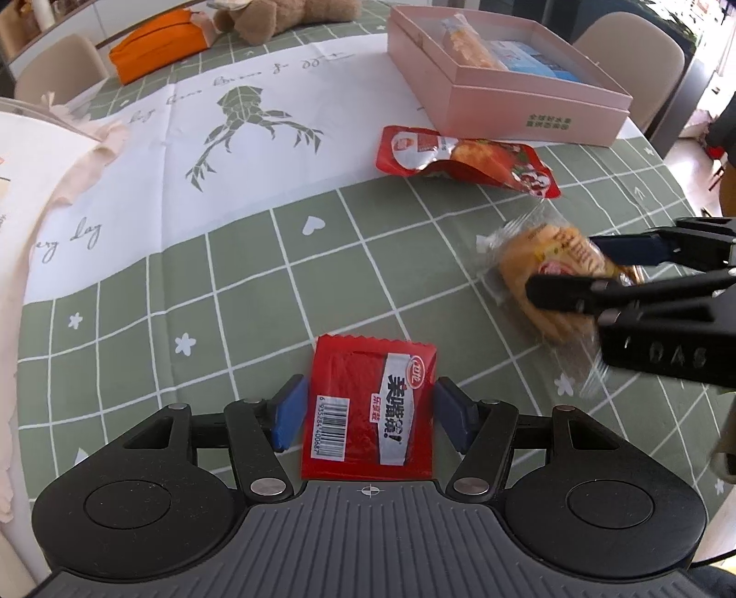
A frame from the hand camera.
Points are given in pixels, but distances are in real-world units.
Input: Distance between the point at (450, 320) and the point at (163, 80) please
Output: About 482 mm apart.
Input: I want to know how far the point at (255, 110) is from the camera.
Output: I'd estimate 276 mm.
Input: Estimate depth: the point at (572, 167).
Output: Approximately 245 mm.
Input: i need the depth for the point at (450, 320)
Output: 183 mm or so.
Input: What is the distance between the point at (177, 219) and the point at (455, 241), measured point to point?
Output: The distance is about 194 mm.
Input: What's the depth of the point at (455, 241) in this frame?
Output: Around 206 mm.
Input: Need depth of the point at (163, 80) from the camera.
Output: Looks like 337 mm.
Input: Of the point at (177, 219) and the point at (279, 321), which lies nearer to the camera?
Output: Looks like the point at (279, 321).
